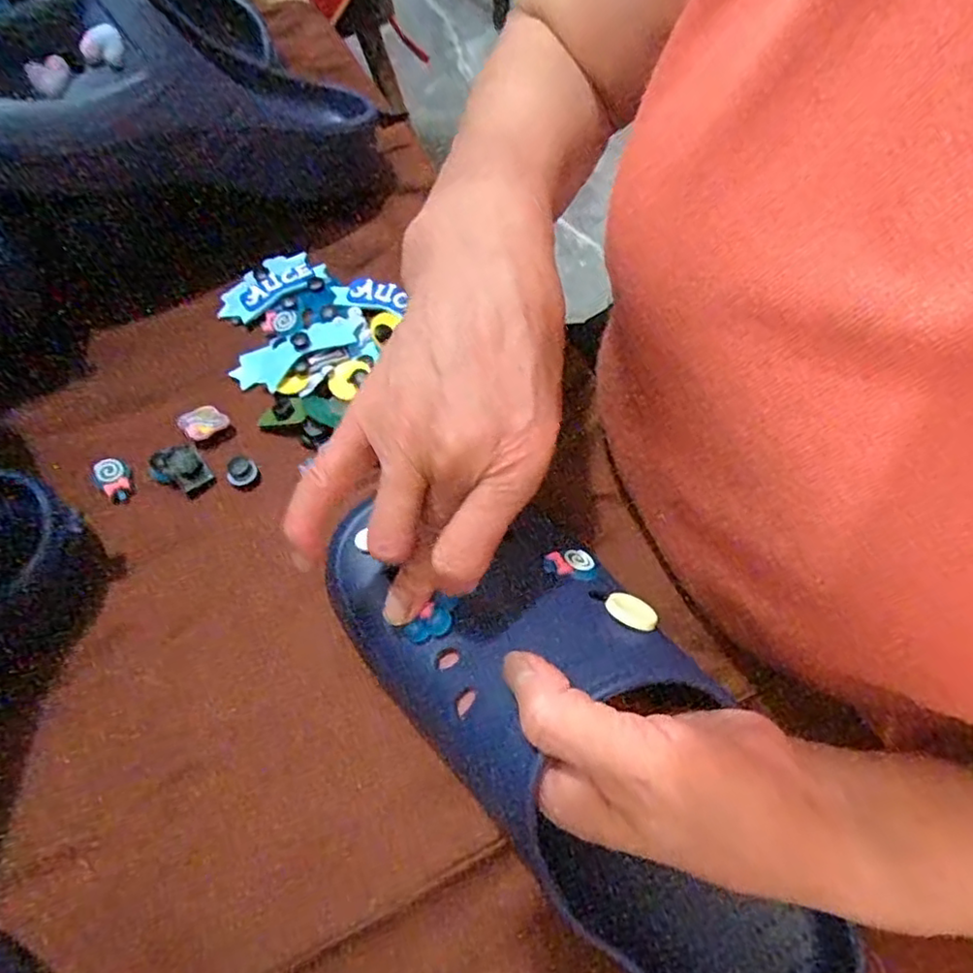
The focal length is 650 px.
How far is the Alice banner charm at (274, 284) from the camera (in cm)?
40.4
